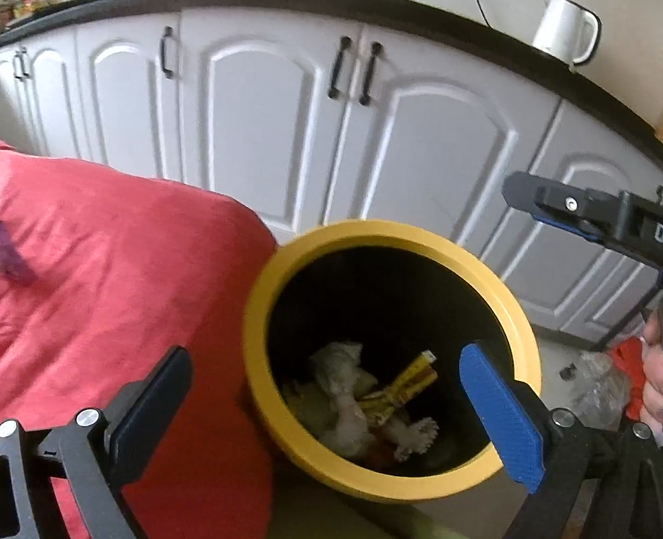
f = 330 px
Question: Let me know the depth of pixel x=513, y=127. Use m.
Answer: 0.517

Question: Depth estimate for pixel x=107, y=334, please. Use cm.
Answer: 14.7

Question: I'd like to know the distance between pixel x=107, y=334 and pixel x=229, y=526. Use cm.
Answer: 12.3

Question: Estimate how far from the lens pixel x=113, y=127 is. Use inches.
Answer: 28.4

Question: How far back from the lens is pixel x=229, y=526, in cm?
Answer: 12.9

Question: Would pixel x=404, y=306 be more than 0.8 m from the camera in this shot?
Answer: No.

